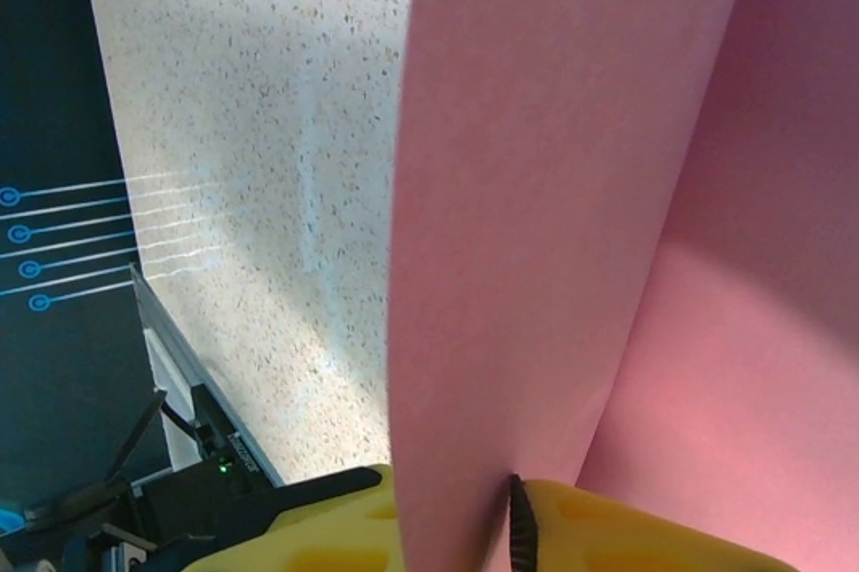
[request] Exercise: find the lateral displacement from the fingertips to the broad pink sheet at <798, 408>. A rough figure will do.
[reply] Right 6cm.
[request] The broad pink sheet at <798, 408> — depth? A rough figure will do.
[reply] About 11cm.
